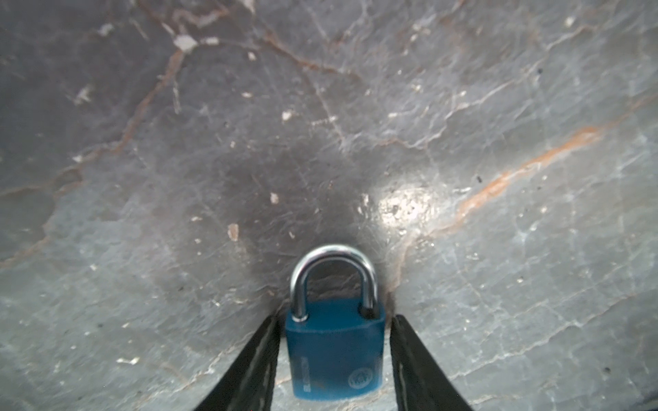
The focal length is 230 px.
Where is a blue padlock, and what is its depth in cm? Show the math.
Pixel: (334, 331)
Endpoints: (285, 322), (384, 322)
Size in the image = 384 − 285 = 99 px
Physical size ≈ 3.6 cm
Depth = focal length × physical size ÷ size in the image = 230 × 3.6 ÷ 99 = 8.4 cm
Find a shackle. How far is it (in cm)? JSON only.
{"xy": [332, 251], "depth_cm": 8.4}
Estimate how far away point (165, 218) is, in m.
0.078
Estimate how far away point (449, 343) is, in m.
0.107
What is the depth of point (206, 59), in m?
0.065
